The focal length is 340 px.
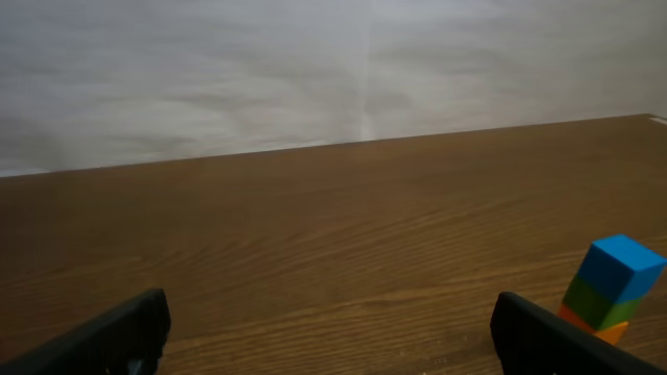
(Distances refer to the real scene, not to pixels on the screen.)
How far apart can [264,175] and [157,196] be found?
161 mm

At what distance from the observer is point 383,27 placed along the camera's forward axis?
58.7cm

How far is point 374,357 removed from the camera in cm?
27.7

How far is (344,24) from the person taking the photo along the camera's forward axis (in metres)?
0.569

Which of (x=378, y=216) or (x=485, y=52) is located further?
(x=485, y=52)

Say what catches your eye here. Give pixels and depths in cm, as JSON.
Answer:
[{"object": "white wall", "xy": [313, 74], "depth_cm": 59.8}, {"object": "orange cube", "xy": [614, 330], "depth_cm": 23.3}, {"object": "blue cube", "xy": [622, 269], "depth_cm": 20.6}, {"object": "green cube", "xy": [596, 301], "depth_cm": 22.4}]

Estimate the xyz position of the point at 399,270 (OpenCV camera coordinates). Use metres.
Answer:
(0.079, 0.089, 0.367)

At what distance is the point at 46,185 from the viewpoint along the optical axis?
521 mm

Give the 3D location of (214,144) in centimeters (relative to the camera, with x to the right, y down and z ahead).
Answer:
(-20.7, -8.1, 61.5)

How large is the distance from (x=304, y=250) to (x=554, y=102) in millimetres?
707

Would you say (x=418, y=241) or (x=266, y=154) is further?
(x=266, y=154)

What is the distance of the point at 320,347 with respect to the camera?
0.937ft

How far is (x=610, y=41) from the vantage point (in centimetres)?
71.3

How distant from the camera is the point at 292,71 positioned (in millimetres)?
586

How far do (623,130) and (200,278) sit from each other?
3.028 feet

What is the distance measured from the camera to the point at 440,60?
25.27 inches

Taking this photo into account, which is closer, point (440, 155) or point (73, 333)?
point (73, 333)

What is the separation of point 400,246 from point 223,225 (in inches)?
8.85
